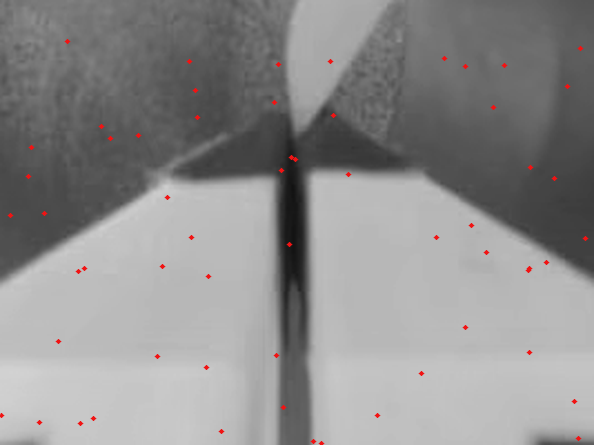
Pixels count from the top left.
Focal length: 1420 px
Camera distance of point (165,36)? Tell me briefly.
Close to 0.305 m.

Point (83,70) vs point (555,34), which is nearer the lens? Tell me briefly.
It looks like point (555,34) is nearer.

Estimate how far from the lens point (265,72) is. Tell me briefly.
Around 0.285 m.

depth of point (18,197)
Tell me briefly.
About 0.384 m from the camera.

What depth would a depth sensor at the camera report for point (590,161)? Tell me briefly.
The camera is 0.176 m from point (590,161).

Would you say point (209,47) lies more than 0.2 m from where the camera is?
yes

